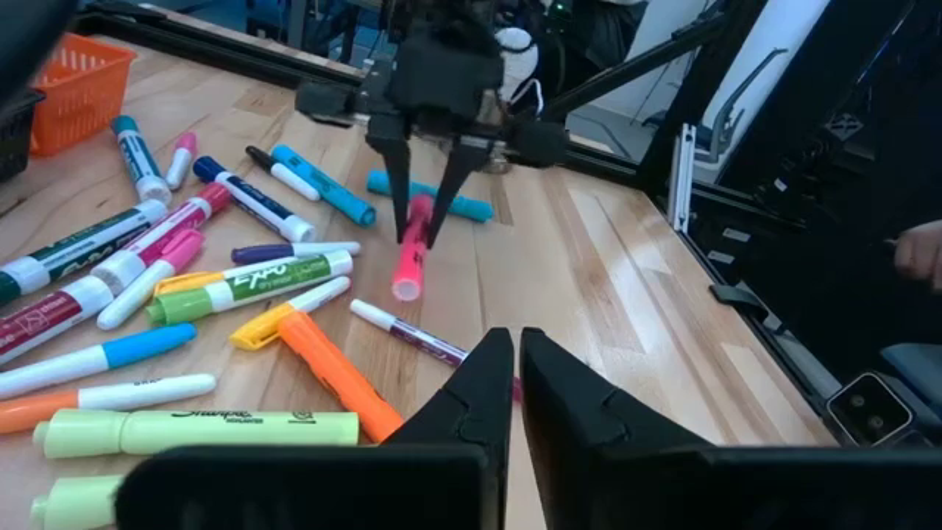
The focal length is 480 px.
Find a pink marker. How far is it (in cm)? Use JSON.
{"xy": [406, 277], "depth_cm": 29.7}
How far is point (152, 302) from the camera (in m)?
0.252
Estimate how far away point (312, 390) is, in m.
0.245
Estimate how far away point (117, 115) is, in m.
0.392
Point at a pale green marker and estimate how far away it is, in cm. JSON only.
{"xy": [184, 306], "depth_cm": 24.7}
